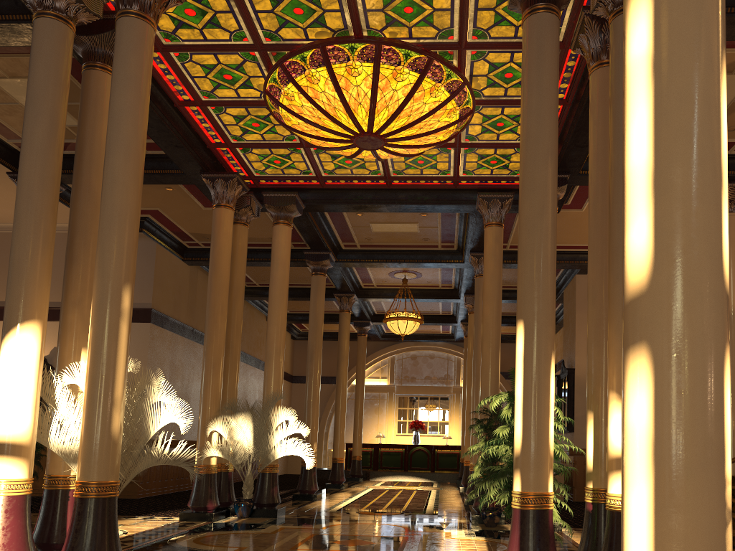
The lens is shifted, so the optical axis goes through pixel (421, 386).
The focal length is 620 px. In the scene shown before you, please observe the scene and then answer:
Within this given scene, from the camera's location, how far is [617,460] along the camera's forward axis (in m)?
5.41

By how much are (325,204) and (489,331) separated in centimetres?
409

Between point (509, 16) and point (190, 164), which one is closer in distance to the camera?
point (509, 16)

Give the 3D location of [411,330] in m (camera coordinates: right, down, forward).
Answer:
(-0.16, -1.58, 17.54)

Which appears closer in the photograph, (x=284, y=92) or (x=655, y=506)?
(x=655, y=506)

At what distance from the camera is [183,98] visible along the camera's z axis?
8937mm

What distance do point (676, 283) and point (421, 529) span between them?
26.7 feet

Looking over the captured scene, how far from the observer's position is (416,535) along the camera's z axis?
29.9ft

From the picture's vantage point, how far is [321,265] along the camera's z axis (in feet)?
49.1

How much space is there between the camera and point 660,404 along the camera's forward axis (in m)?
2.04

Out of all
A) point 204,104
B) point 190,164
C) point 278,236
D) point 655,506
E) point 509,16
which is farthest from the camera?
point 278,236

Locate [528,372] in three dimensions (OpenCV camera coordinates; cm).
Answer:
(98, -12, 548)

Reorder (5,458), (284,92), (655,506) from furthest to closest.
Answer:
(284,92) > (5,458) > (655,506)

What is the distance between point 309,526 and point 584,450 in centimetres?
855

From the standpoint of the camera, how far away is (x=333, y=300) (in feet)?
65.3

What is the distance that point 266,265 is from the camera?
637 inches

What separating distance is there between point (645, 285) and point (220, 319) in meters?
9.49

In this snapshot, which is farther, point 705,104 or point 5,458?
point 5,458

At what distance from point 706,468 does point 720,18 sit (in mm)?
1561

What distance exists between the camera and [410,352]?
27646 mm

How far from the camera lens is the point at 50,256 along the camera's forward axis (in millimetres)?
5965

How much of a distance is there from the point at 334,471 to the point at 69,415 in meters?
12.5

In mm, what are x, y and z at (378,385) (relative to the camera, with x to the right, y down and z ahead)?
(-1673, -45, 27449)
